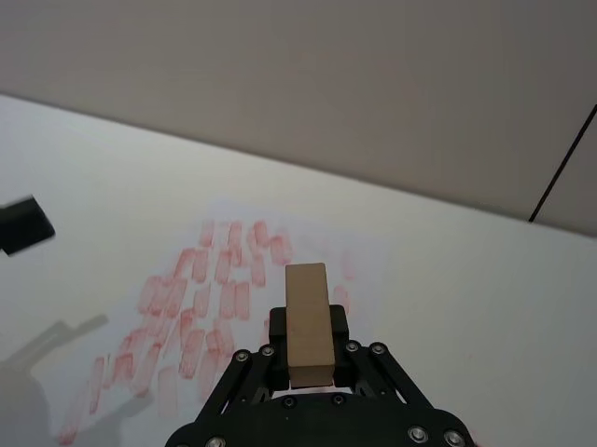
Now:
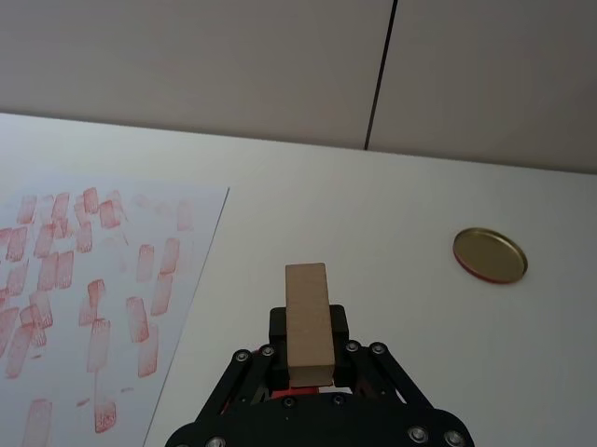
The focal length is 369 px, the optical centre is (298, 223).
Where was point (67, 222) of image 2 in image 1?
[241, 251]
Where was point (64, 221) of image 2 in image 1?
[239, 250]
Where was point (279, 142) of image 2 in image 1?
[437, 200]
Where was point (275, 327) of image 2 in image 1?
on the gripper
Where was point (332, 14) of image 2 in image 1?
[536, 85]
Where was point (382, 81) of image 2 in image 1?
[573, 156]
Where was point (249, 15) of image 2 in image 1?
[444, 78]
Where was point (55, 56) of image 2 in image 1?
[243, 95]
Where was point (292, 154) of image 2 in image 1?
[452, 215]
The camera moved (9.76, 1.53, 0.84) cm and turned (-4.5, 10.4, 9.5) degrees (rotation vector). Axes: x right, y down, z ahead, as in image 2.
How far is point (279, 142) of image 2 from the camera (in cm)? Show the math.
Match in image 1: (437, 200)
Lens distortion: small
With the camera's turn undone = (437, 200) rotated by (4.5, -10.4, -9.5) degrees = (358, 156)
Disparity in x = 358 - 279 = 79 px
Pixels from centre = 358 - 298 = 60 px
Depth = (focal length * move right - pixels from centre * move ahead) / disparity = (369 * 9.76 - 60 * 0.84) / 79 = (3601.44 - 50.4) / 79 = 3551.04 / 79 = 44.9 cm
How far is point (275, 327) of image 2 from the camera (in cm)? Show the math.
Match in image 1: it moves with the camera, so can't triangulate
Depth: about 15.7 cm
